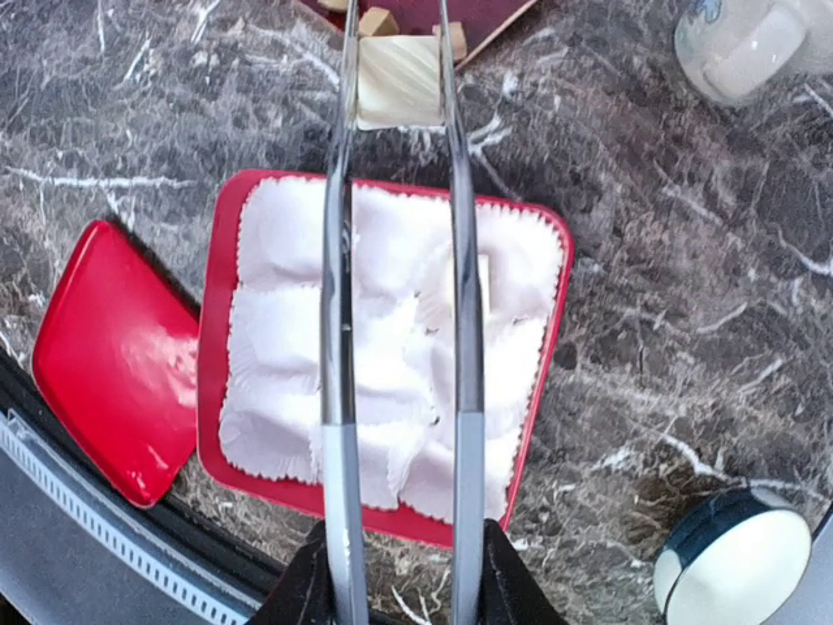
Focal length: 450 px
(1) To bring the small dark-rimmed white cup seen at [732, 564] horizontally closer to the red lid seen at [111, 366], is moving it leftward in the image the wrong way?
Solution: no
(2) Suppose the image is cut down the middle and the two halves trade places. Would the part of the red box seen at [223, 327] then sit in the left-hand half?
Solution: no
(3) If motion from the red lid seen at [111, 366]'s position to the white mug seen at [749, 44]'s position continued one more equal step, would it end up to the right or left of the white mug seen at [749, 44]?
Solution: right
(4) Suppose the small dark-rimmed white cup seen at [732, 564] gets bumped rightward in the photo. Does that move it toward the centre?
Solution: no
